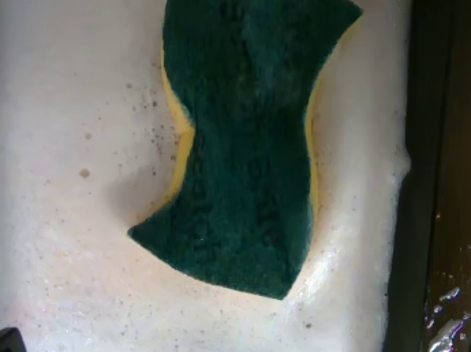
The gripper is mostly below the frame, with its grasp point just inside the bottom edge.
<question>What is the two-direction offset between the gripper axis and the green-and-yellow sponge?</question>
<answer>left by 2 mm, up by 23 mm</answer>
<question>tcp to the green-and-yellow sponge along the approach axis, how far</question>
<answer>88 mm</answer>
